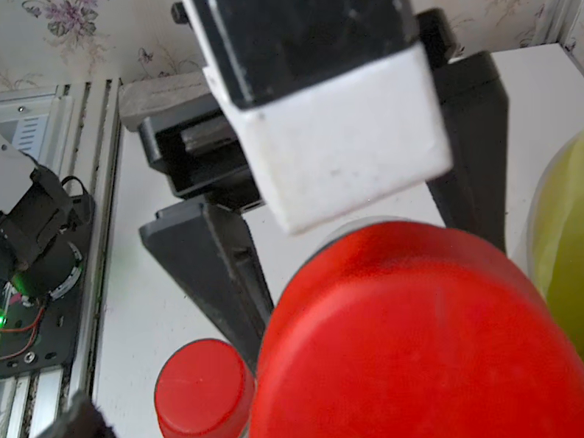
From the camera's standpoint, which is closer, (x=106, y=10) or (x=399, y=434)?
(x=399, y=434)

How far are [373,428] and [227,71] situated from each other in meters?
0.061

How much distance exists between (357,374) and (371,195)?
1.21 inches

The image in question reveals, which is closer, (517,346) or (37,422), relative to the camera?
(517,346)

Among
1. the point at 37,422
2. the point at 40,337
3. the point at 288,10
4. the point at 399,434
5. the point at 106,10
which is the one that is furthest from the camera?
the point at 106,10

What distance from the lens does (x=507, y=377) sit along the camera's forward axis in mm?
86

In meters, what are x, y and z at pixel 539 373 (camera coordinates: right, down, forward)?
(0.043, 0.025, 0.085)

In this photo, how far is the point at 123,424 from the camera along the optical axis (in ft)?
1.653

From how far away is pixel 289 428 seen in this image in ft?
0.300

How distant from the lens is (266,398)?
3.68 inches

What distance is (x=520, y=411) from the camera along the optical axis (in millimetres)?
86

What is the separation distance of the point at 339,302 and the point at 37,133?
0.733 m

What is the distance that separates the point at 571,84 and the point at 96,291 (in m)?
0.714

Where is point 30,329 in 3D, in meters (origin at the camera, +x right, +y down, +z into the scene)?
(-0.258, 0.099, 0.548)

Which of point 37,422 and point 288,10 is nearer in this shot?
point 288,10

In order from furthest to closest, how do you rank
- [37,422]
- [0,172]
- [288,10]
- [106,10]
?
1. [106,10]
2. [37,422]
3. [0,172]
4. [288,10]

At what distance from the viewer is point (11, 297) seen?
1.871 feet

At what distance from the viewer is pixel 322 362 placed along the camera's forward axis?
0.091 meters

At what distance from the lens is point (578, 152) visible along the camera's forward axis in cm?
25.7

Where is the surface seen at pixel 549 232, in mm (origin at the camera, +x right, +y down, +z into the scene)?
(126, 6, 231)

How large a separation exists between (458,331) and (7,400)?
21.38 inches

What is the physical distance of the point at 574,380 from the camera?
8.6 cm

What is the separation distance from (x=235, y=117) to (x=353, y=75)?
0.019 m
